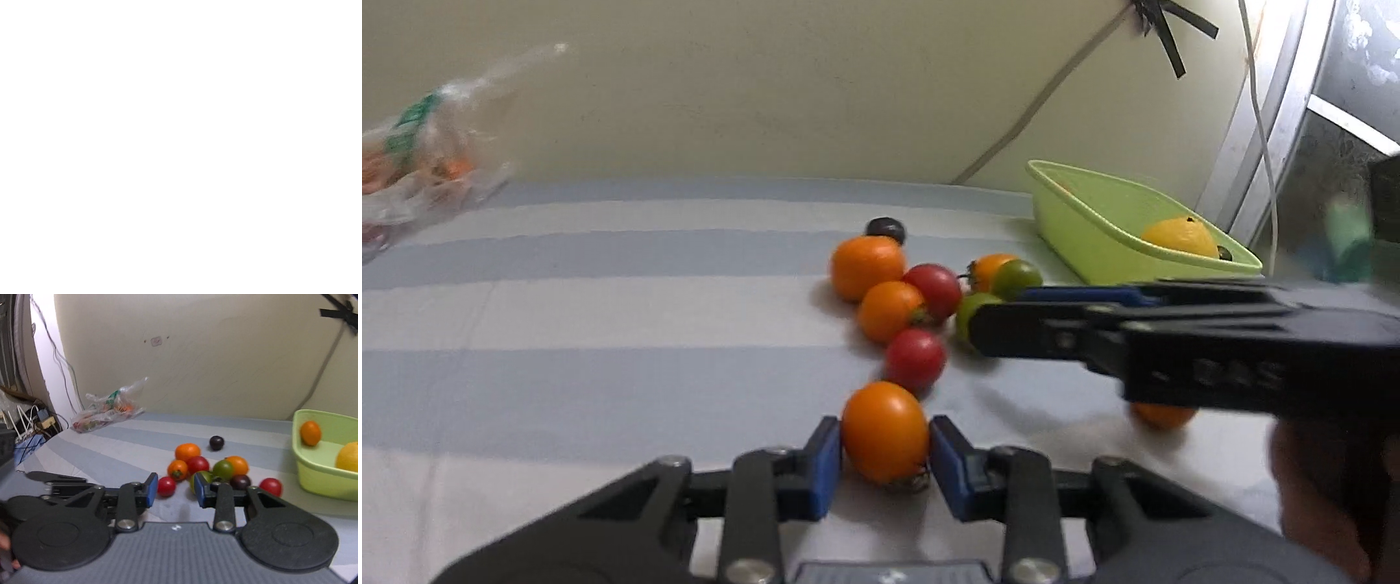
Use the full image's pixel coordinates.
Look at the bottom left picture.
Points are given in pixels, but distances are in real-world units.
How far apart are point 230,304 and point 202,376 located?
0.20m

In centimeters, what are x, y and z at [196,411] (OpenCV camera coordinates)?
(5.6, -7.2, 44.2)

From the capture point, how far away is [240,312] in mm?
254

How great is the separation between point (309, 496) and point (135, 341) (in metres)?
0.53

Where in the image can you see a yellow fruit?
(349, 455)

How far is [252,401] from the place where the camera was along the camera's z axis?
35.1cm

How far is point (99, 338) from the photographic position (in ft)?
1.55

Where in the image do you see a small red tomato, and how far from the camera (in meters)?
(166, 486), 0.192 meters

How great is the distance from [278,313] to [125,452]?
0.43m

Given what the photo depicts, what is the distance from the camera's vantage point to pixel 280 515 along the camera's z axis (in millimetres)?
53

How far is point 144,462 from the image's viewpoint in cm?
27.8

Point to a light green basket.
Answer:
(318, 479)

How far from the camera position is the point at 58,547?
0.03 m

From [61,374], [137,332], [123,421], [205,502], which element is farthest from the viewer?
[61,374]

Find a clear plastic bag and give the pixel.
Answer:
(107,410)

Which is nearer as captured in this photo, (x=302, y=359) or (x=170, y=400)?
(x=302, y=359)

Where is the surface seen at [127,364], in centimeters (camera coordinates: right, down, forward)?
(-15.3, -23.4, 47.3)

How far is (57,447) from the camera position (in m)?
0.43

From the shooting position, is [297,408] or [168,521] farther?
[297,408]

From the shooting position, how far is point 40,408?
1.942 ft

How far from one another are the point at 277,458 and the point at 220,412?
22.0 cm
